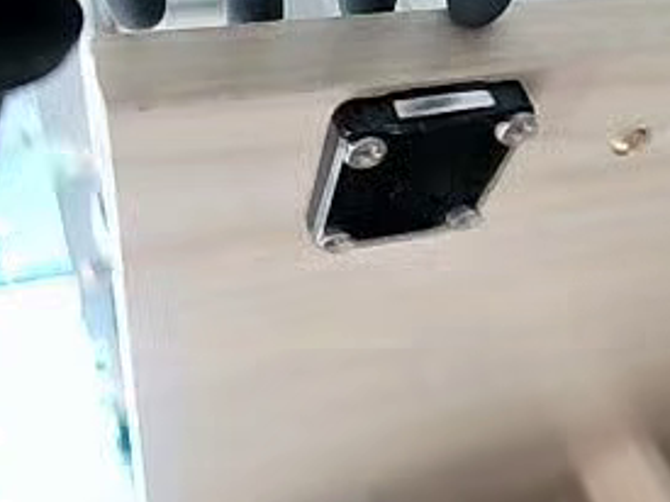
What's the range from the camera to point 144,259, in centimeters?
15.9 cm, roughly.
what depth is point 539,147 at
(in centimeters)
Around 17.4 cm.
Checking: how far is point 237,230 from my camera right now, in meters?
About 0.162 m from the camera.
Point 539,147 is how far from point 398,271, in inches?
Looks like 1.8 in.
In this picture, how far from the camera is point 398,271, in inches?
Estimated at 7.8 in.
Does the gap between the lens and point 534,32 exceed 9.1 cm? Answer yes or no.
yes
